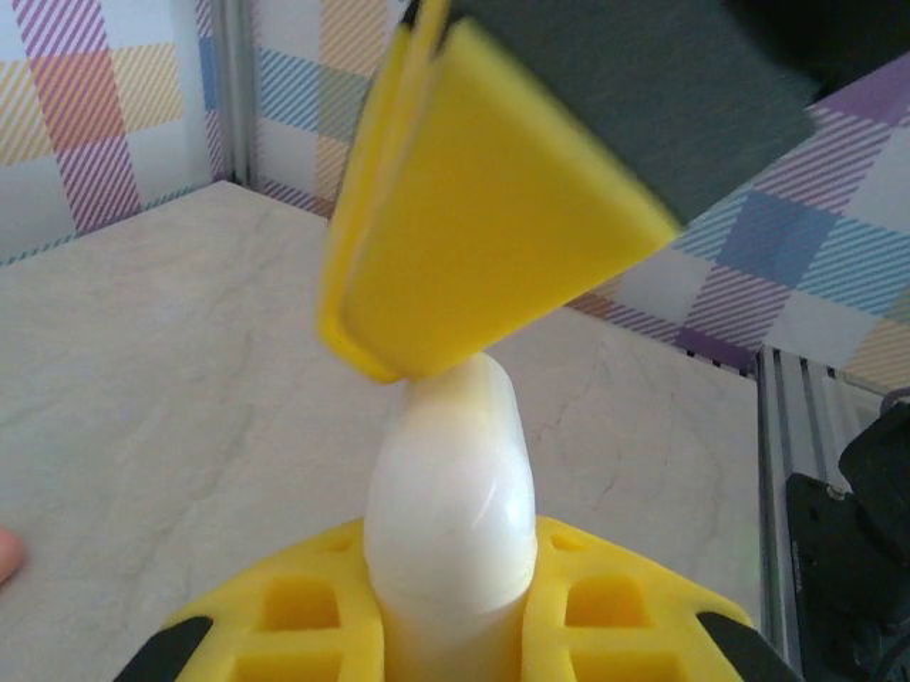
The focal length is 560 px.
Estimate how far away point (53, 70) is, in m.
0.536
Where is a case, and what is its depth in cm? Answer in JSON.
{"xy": [452, 498], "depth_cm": 6.2}
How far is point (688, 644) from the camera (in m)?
0.056
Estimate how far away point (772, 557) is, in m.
0.409
